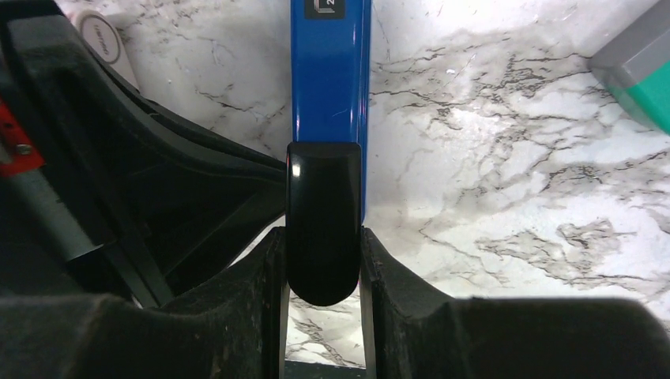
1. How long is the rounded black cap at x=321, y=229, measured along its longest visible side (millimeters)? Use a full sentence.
The estimated length of the rounded black cap at x=321, y=229 is 61 millimeters.
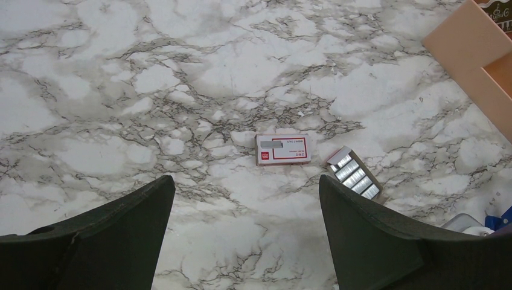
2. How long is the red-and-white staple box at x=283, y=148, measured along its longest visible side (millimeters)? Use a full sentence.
The estimated length of the red-and-white staple box at x=283, y=148 is 66 millimeters.
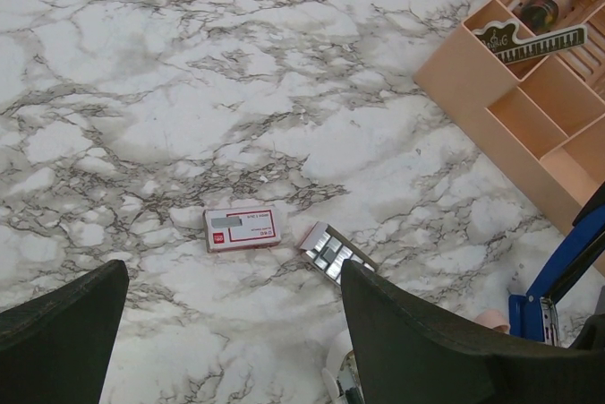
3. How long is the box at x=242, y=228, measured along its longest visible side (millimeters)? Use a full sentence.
The estimated length of the box at x=242, y=228 is 69 millimeters.
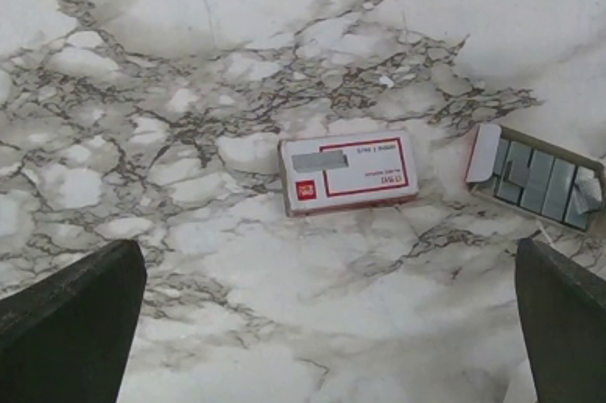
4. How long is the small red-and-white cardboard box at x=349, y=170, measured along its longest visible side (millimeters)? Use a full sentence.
The estimated length of the small red-and-white cardboard box at x=349, y=170 is 67 millimeters.
